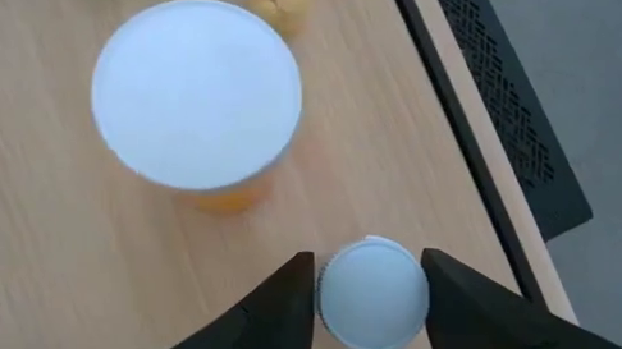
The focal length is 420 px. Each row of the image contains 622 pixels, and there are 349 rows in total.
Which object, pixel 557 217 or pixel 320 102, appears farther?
pixel 557 217

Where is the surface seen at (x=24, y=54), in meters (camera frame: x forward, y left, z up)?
(0.155, 0.103, 0.043)

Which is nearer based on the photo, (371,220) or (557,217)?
(371,220)

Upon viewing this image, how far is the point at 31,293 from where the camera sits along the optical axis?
139 millimetres

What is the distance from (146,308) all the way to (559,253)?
48.43 inches

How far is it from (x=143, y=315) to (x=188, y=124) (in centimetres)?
8.4

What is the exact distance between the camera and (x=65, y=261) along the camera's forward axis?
0.142 m

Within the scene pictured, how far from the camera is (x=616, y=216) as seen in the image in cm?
115.0

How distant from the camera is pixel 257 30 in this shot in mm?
96

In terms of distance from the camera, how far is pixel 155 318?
14.2cm

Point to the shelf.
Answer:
[28, 221]

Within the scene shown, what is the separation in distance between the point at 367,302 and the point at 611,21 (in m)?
1.620

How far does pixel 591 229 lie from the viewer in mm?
1133

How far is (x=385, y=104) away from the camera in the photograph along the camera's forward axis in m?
0.171

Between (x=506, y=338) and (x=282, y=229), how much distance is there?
10.1 centimetres

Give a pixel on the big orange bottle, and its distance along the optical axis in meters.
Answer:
(196, 93), 0.091 meters

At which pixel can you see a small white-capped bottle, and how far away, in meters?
[373, 294], 0.095 meters

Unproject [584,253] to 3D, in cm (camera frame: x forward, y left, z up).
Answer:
(111.4, -76.5, -22.2)

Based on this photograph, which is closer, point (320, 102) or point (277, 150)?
point (277, 150)

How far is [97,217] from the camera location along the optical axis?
0.480ft
